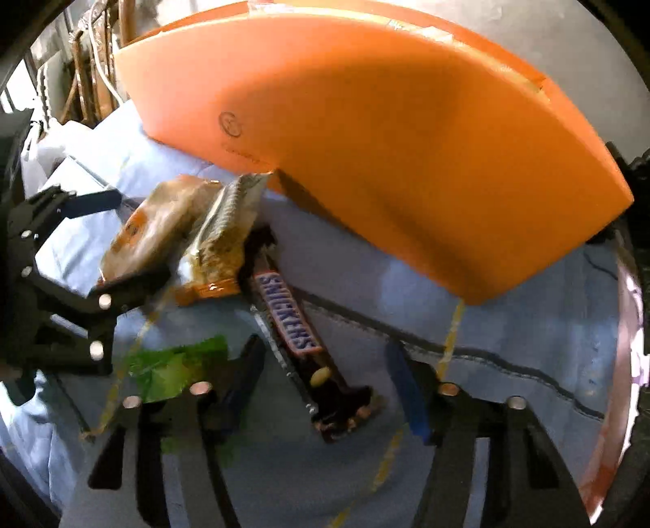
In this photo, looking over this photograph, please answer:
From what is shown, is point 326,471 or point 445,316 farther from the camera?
point 445,316

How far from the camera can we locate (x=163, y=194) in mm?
126

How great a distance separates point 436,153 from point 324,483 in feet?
0.50

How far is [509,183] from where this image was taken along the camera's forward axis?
0.06 meters

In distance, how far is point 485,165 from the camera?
6.3cm

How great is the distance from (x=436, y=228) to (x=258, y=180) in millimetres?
90

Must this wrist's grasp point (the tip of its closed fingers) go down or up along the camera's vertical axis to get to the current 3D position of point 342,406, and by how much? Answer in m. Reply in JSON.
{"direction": "down", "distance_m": 0.020}

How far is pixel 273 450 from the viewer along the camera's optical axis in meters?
0.10

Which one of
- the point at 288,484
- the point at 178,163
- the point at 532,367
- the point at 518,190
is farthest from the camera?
the point at 178,163

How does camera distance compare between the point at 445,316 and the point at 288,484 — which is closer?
the point at 288,484

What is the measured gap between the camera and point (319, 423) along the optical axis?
0.311ft

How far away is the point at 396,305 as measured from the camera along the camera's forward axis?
0.435 feet

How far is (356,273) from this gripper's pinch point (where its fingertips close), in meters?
0.04

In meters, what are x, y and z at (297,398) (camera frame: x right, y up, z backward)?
(-0.014, -0.060, -0.112)

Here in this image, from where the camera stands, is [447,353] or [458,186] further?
[447,353]

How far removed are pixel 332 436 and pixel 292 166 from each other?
0.13 metres

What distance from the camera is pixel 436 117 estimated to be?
60mm

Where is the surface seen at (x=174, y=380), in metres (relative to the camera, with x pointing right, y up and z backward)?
(-0.073, -0.050, -0.097)

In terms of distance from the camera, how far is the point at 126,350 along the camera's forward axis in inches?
4.44

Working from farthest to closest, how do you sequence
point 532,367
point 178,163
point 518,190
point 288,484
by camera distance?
point 178,163 > point 532,367 > point 288,484 > point 518,190

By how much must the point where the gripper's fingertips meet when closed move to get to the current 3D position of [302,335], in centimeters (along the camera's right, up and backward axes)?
(-1.1, 1.1, 2.4)

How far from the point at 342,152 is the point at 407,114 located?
0.04m

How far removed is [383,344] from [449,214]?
0.07 m

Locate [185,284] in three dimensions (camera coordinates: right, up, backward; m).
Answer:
(-0.072, -0.004, -0.114)

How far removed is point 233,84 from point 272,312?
0.353 ft

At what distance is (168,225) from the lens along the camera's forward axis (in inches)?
4.58

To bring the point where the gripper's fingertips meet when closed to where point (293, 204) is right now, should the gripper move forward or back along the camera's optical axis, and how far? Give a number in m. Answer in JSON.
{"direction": "forward", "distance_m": 0.024}
